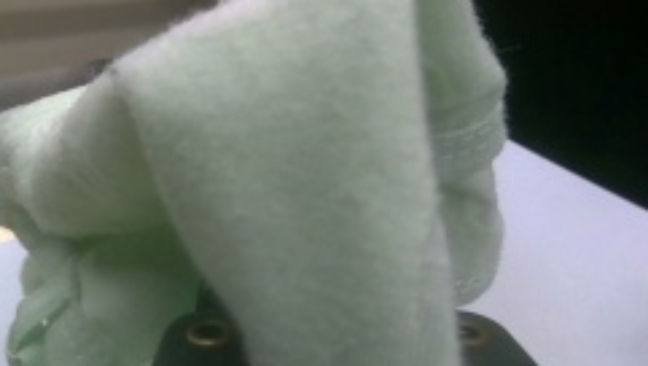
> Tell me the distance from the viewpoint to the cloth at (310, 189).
Close to 2.6 in.
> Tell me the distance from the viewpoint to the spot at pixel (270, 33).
Close to 2.7 in.
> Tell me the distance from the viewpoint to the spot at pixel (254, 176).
Close to 2.6 in.
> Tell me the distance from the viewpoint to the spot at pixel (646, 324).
Close to 17.7 in.
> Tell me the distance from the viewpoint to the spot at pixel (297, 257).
Close to 2.6 in.
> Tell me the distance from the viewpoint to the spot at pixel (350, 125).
Close to 2.5 in.
